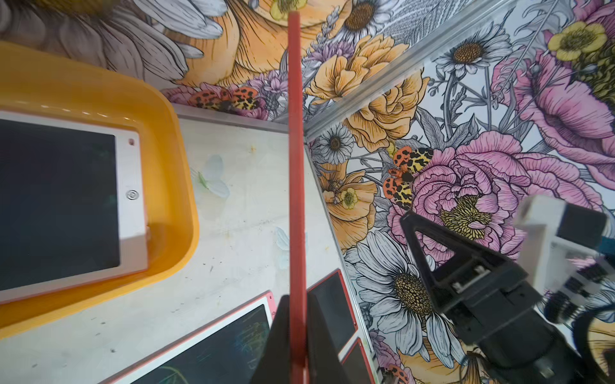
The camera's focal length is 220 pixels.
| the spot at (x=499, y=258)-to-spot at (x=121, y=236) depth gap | 0.11 m |
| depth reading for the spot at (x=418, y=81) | 0.53 m |
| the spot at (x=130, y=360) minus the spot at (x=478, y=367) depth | -0.25 m |
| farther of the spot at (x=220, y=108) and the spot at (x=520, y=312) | the spot at (x=220, y=108) |
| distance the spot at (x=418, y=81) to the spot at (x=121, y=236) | 0.65 m |
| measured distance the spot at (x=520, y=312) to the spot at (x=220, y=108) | 0.53 m |
